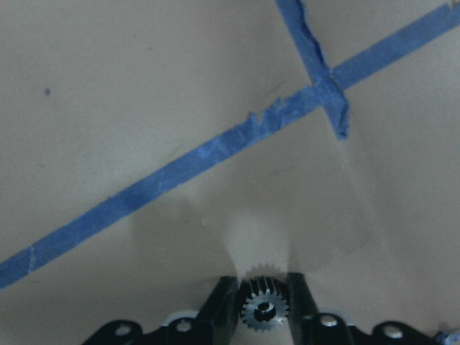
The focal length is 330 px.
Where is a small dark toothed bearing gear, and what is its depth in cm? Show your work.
Location: (264, 308)
Edge pixels: (264, 277), (264, 330)
Apparent size = 330 − 277 = 53 px
Physical size ≈ 2.3 cm
Distance from the camera = focal length × physical size ÷ apparent size = 330 × 2.3 ÷ 53 = 14.3 cm
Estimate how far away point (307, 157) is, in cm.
13.8
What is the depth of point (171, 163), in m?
0.134
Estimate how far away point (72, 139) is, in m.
0.128
